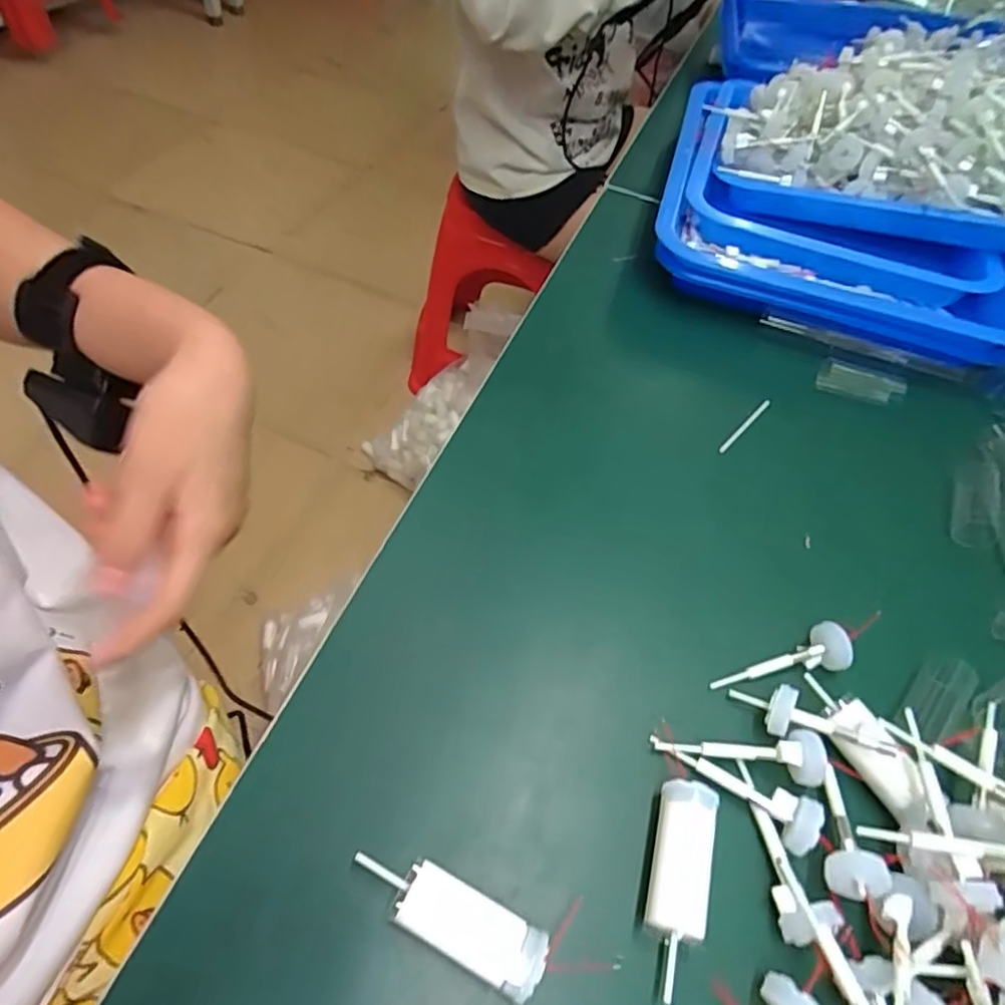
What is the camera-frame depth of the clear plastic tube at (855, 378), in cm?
41.4
